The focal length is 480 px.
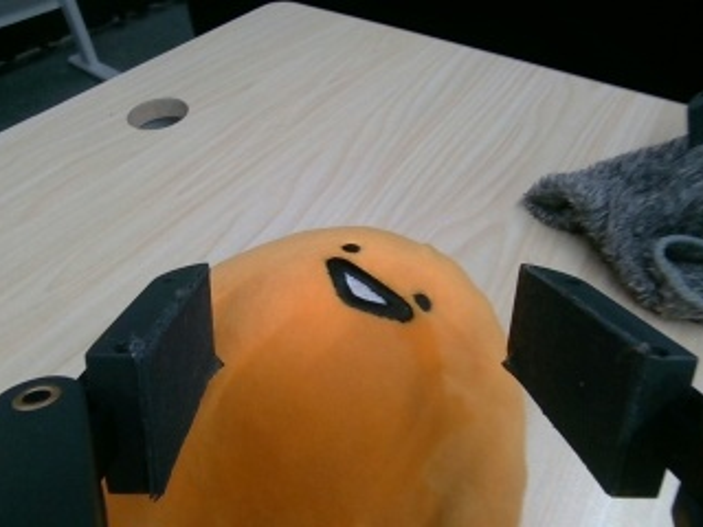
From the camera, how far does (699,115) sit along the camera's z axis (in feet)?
0.755

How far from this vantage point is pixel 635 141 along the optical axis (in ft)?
1.179

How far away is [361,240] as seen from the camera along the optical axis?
0.476 ft

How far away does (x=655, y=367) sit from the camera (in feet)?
0.226

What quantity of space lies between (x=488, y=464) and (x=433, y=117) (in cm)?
30.7

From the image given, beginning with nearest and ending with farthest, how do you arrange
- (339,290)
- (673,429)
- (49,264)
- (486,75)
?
(673,429) → (339,290) → (49,264) → (486,75)

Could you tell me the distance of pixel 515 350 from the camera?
104mm

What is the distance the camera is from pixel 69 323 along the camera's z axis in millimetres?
242

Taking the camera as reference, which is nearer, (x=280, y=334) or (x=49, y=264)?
(x=280, y=334)

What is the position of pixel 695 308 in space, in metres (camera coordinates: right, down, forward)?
(0.161, 0.021, 0.234)

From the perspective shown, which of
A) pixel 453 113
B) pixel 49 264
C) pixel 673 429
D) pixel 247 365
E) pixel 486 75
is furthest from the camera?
pixel 486 75

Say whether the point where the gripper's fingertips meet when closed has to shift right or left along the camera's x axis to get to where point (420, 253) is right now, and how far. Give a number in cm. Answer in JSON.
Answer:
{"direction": "right", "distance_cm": 1.9}

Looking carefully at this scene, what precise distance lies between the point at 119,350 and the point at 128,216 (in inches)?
10.33

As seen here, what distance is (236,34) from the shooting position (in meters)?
0.487

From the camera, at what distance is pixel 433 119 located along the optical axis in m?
0.377

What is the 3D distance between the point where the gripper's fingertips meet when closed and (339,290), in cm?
1.3

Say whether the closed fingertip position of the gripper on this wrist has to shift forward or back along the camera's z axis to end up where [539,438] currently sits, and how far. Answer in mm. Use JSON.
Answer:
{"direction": "forward", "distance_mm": 96}

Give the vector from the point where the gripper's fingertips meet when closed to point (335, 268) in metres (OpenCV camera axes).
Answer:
(-0.007, -0.006, 0.017)

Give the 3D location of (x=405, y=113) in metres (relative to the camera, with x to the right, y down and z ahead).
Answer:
(0.042, -0.120, 0.383)

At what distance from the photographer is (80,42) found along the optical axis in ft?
5.760

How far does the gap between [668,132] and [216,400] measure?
1.312 ft

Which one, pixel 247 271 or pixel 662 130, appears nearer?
pixel 247 271

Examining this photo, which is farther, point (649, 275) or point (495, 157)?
point (495, 157)

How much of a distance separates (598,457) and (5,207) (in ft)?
1.180

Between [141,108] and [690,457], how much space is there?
0.420 meters

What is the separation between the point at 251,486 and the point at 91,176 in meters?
0.294

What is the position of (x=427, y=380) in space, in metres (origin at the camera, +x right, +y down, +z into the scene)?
(0.018, 0.029, 0.119)
